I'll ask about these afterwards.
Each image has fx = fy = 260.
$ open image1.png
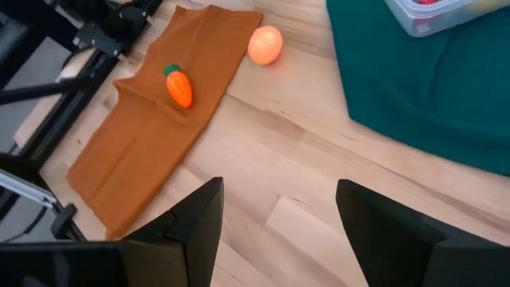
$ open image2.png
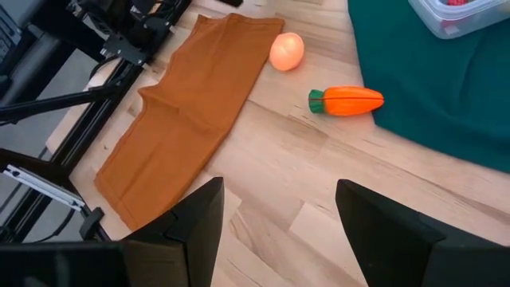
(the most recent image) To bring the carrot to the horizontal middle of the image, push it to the left.
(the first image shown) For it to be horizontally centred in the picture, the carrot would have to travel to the right.
